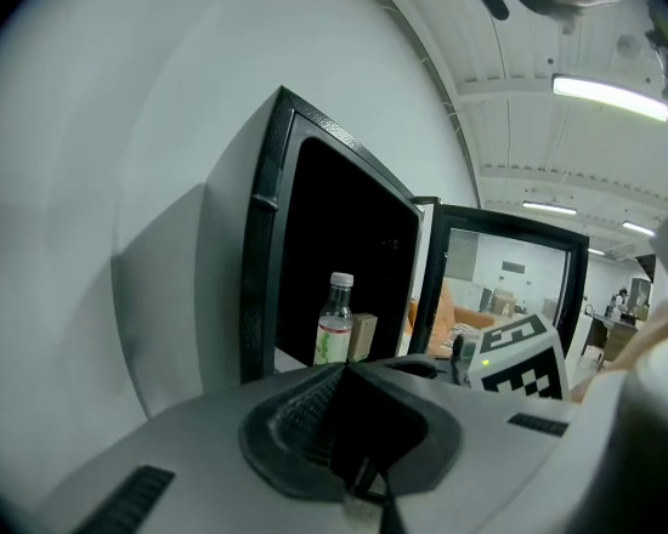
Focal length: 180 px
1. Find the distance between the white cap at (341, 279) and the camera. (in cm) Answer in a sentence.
By my estimate, the white cap at (341, 279) is 31.8 centimeters from the camera.
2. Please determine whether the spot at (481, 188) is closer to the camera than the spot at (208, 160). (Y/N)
N.
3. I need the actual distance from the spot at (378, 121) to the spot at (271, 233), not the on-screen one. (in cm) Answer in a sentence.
From the spot at (378, 121) to the spot at (271, 233) it is 95.3 centimeters.
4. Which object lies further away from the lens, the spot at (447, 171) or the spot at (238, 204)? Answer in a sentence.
Seen from the camera, of the spot at (447, 171) and the spot at (238, 204) the further one is the spot at (447, 171).
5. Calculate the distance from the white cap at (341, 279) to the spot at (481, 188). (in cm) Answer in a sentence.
Taking depth into account, the white cap at (341, 279) and the spot at (481, 188) are 443.5 centimeters apart.
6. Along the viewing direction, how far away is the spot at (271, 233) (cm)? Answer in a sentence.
Along the camera's viewing axis, the spot at (271, 233) is 14.6 centimeters out.
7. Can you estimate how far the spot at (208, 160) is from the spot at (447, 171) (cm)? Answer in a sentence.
The spot at (208, 160) lies at a distance from the spot at (447, 171) of about 211.9 centimeters.
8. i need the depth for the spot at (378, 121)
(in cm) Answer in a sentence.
The distance from the camera to the spot at (378, 121) comes out to 75.3 centimeters.
